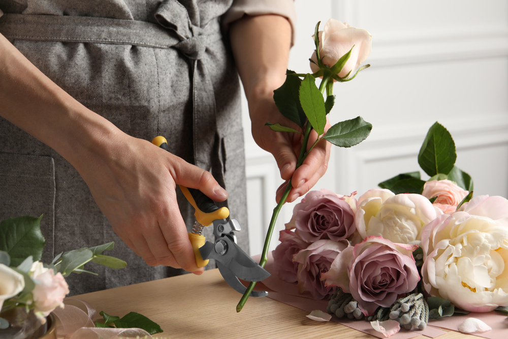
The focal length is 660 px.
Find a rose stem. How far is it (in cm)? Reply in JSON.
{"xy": [274, 218], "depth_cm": 71.9}
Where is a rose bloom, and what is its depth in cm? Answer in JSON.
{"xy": [374, 273], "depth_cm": 68.4}
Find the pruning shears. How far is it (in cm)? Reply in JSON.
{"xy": [223, 240], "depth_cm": 69.9}
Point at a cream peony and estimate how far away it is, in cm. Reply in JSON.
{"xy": [394, 216], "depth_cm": 70.3}
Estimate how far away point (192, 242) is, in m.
0.719
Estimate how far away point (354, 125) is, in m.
0.715
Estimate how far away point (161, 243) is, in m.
0.707
